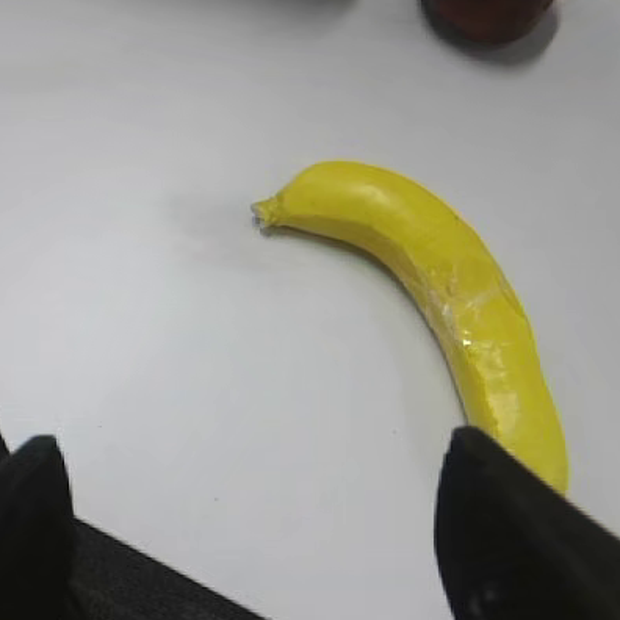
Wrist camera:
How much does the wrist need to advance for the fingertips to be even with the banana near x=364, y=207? 201 mm
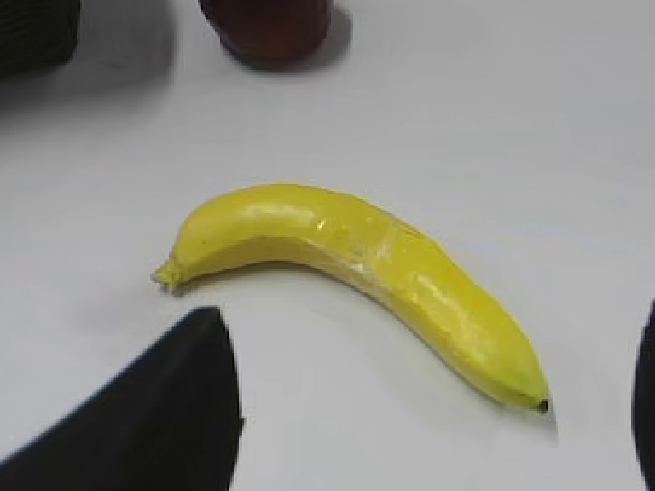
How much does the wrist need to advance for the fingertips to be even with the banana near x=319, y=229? 220 mm
